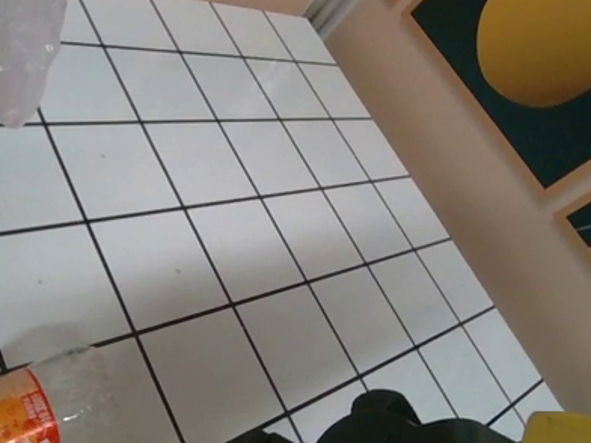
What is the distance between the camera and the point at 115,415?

0.391 meters.

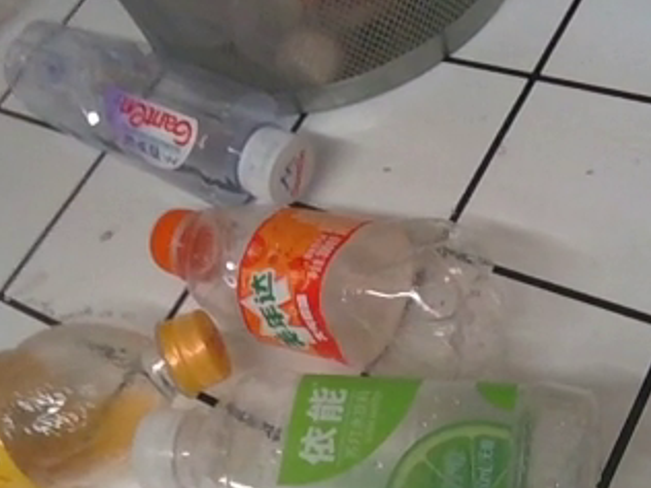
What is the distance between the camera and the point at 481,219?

0.349 meters.

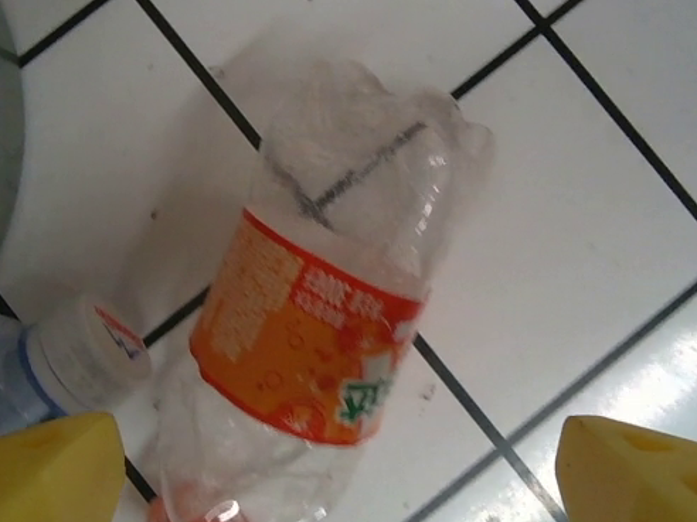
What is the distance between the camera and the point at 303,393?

0.129 meters.

